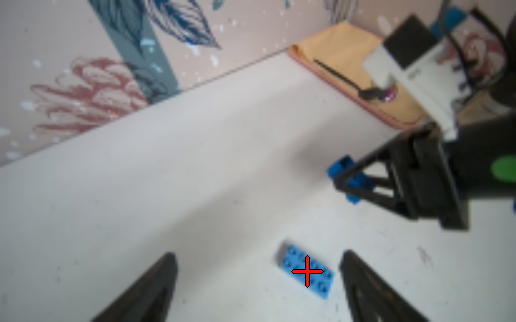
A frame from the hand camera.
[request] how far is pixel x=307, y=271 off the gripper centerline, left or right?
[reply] Around 0.064 metres right.
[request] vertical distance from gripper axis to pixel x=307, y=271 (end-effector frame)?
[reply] Looks like 0.139 metres down.
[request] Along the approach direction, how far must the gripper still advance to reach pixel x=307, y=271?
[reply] Around 0.083 metres forward.
